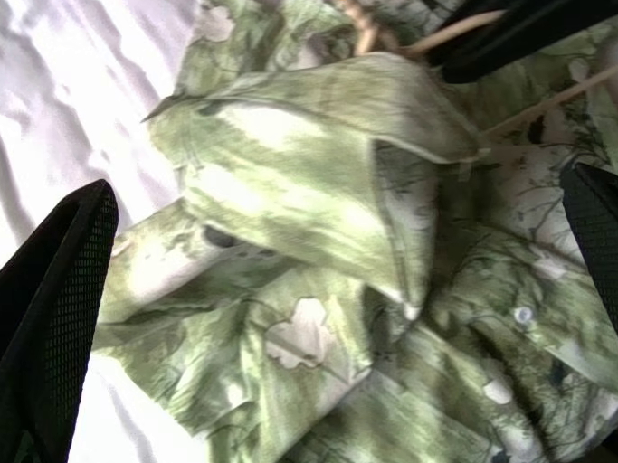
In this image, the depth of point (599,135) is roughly 43.5 cm.
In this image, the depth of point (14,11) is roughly 44.9 cm.
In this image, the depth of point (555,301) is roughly 41.2 cm.
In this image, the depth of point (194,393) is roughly 37.9 cm.
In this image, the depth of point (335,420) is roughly 40.2 cm.
